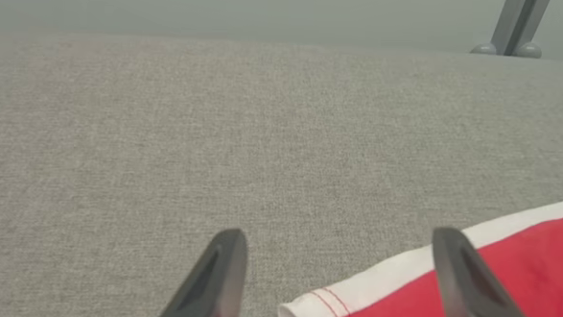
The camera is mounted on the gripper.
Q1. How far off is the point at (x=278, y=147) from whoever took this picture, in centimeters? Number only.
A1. 24.7

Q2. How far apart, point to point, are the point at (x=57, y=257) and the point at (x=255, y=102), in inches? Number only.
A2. 5.3

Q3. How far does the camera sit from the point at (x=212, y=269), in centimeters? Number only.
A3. 9.3

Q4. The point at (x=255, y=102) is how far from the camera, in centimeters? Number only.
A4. 28.2

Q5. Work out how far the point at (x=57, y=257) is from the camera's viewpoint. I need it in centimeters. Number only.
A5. 19.3

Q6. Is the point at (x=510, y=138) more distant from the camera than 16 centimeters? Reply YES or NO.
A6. YES

